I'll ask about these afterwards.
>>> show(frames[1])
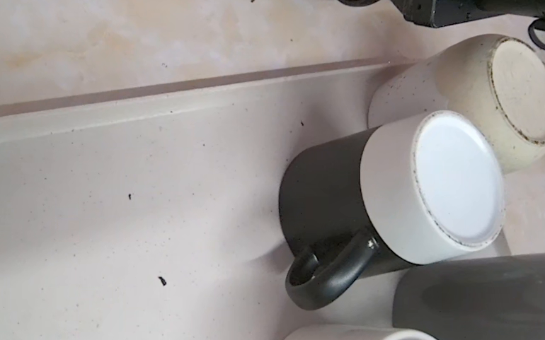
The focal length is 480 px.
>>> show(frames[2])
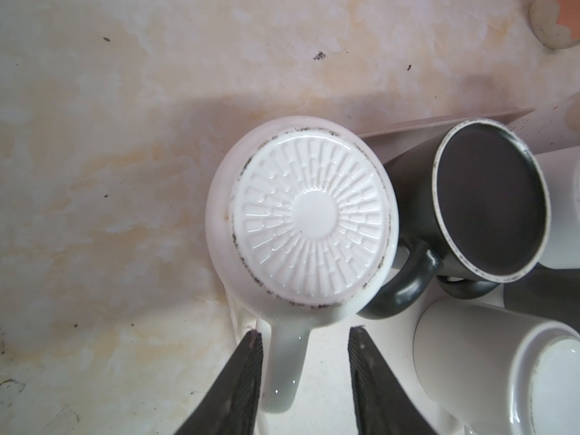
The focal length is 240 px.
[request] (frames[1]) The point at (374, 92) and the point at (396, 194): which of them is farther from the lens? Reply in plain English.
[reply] The point at (374, 92) sits farther back.
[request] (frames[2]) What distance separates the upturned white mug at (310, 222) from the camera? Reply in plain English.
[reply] 10.6 cm or so.
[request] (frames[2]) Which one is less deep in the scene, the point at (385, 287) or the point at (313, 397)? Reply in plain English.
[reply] The closer one is the point at (385, 287).
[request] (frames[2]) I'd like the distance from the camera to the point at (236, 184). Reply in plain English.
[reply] Roughly 10.0 cm.
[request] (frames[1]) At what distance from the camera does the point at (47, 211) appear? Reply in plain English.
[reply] Roughly 23.5 cm.
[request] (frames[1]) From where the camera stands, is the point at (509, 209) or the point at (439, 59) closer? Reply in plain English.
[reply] Should be the point at (439, 59).
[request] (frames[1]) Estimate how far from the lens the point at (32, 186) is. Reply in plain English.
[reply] It's about 23.3 cm away.
